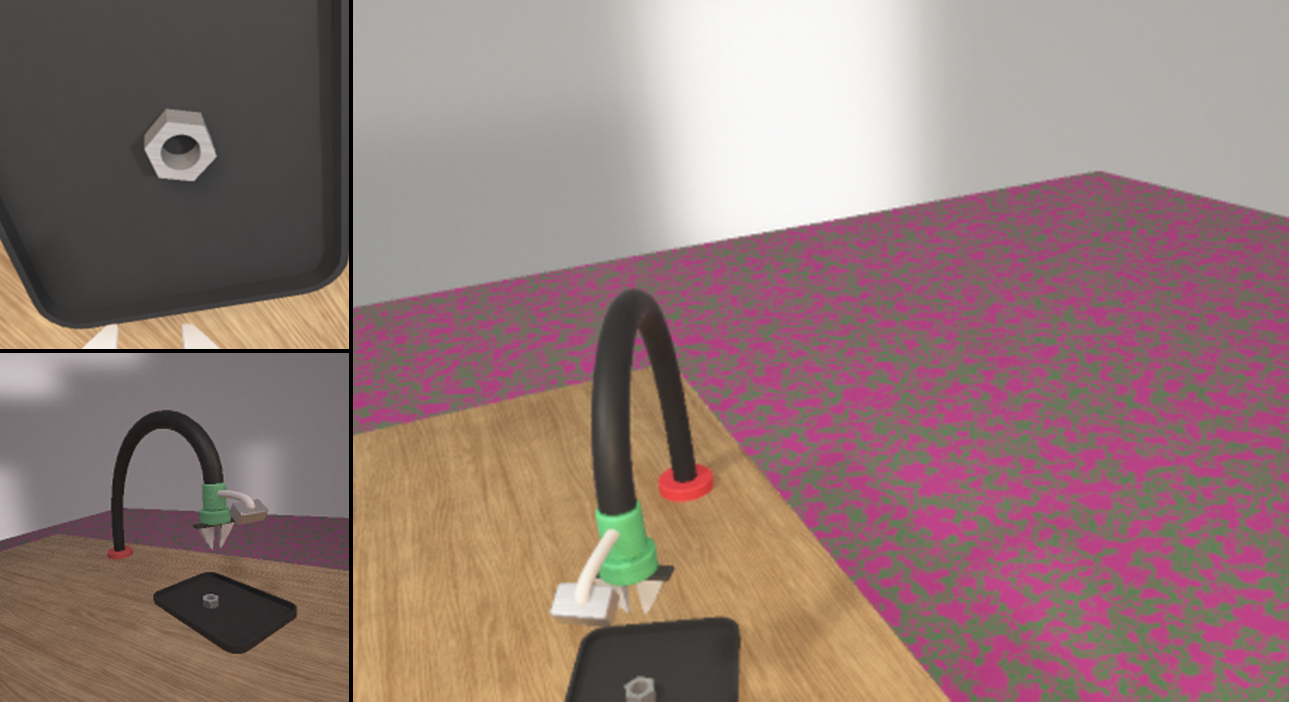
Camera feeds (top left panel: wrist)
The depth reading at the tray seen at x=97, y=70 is 8.5 inches.
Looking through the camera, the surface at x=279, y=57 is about 8.6 inches away.
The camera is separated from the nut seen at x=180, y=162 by 9.3 inches.
